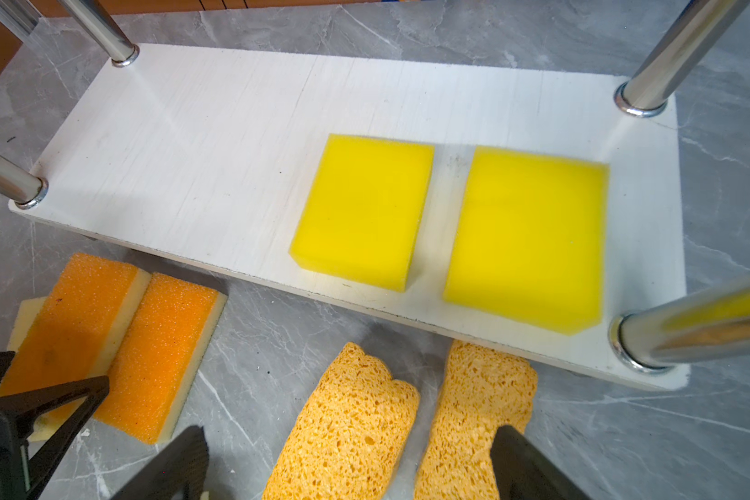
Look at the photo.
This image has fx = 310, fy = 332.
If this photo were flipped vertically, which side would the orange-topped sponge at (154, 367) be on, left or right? Left
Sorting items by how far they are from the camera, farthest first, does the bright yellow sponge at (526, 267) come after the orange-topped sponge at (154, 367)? Yes
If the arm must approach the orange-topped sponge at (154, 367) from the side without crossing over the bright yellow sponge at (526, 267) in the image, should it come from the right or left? Left
